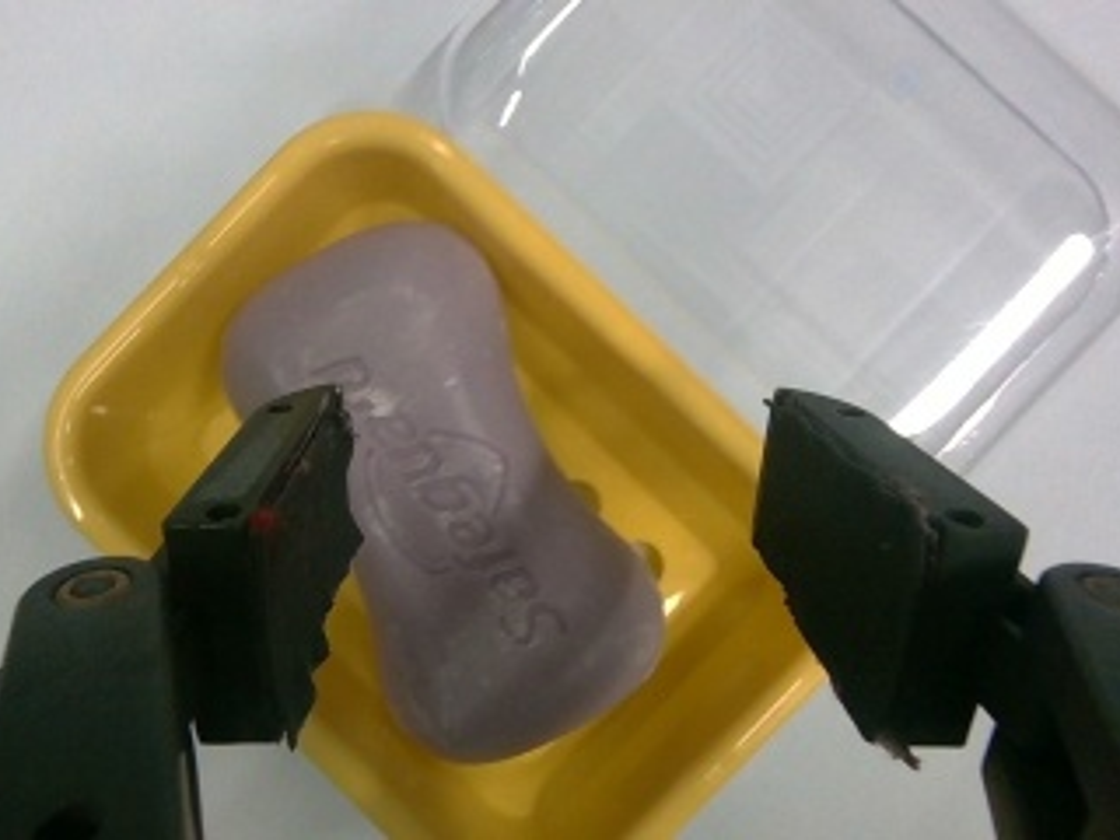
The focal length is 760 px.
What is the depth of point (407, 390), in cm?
11.2
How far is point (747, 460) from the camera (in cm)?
12.9
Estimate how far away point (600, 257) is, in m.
0.163
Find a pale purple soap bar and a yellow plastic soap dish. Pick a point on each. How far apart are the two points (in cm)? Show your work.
Pale purple soap bar: pixel (516, 603), depth ≈ 12.6 cm
Yellow plastic soap dish: pixel (649, 439), depth ≈ 14.6 cm
Offset in the image plane ≈ 3.8 cm
Depth offset = 14.6 - 12.6 = 2.0 cm
Distance = √(offset in the image plane² + depth offset²) = √(3.8² + 2.0²) = 4.3 cm
